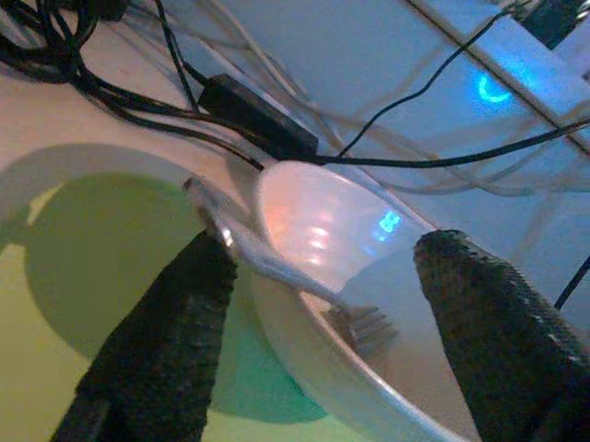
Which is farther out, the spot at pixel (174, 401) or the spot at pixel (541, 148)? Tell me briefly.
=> Looks like the spot at pixel (541, 148).
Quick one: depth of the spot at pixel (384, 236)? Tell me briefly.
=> Looks like 23.9 centimetres.
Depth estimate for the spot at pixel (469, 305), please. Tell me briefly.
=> Around 7.7 centimetres.
